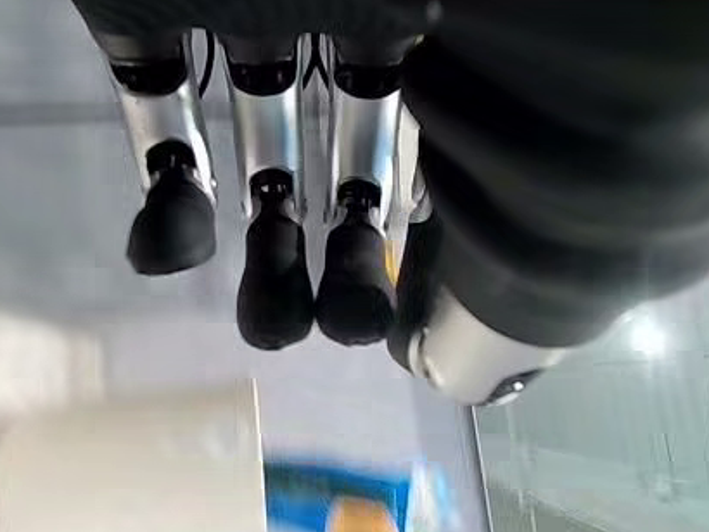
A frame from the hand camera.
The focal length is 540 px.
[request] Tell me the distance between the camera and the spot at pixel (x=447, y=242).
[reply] 9.0cm
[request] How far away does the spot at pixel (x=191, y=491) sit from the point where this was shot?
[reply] 25.6cm
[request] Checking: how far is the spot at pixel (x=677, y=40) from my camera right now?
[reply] 4.8cm
